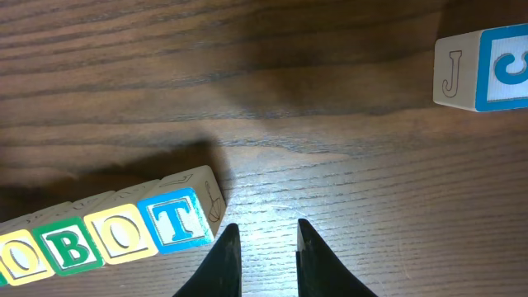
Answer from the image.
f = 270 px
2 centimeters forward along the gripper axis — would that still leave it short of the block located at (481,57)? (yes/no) Yes
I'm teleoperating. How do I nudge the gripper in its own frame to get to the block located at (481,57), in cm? The hand-frame displacement from the fingertips to the block located at (481,57) is 8.1 centimeters right, 6.1 centimeters up and 3.1 centimeters forward.
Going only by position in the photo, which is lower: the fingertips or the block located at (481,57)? The fingertips are lower in the photo.
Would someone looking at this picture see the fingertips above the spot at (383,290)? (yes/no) Yes.
